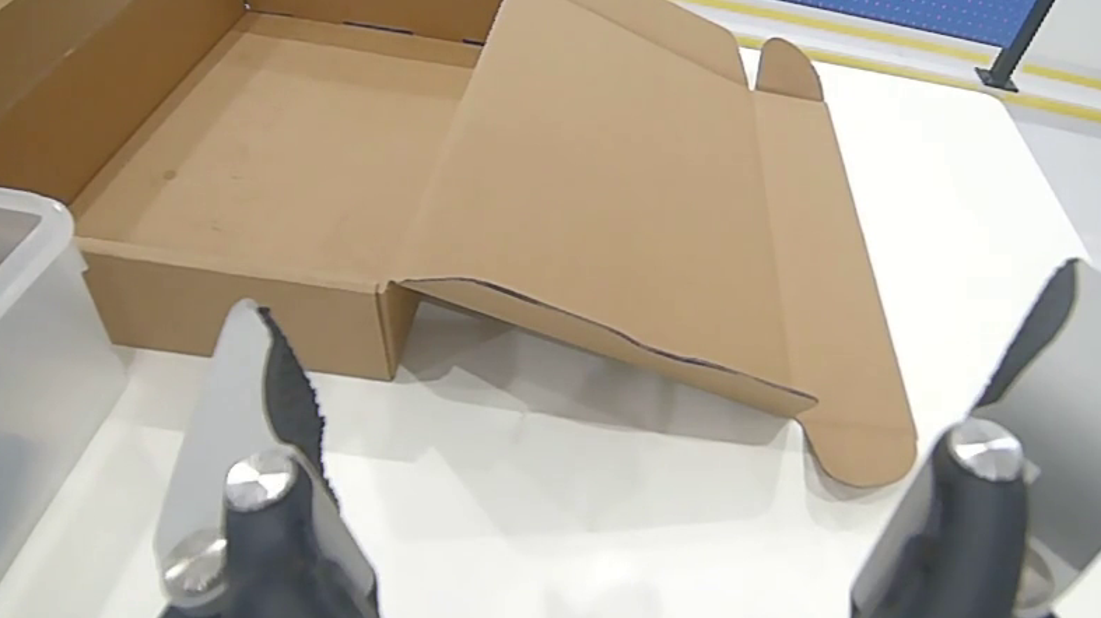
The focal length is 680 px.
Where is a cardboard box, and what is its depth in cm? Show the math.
Pixel: (298, 127)
Opposite edges: (38, 87), (864, 247)
Size in the image = √((864 − 38)² + (247 − 87)²) = 841 px
Real size ≈ 47.7 cm
Depth = focal length × real size ÷ size in the image = 680 × 47.7 ÷ 841 = 38.6 cm
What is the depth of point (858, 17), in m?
2.39
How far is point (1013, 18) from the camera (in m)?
2.31
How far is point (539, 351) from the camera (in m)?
0.34
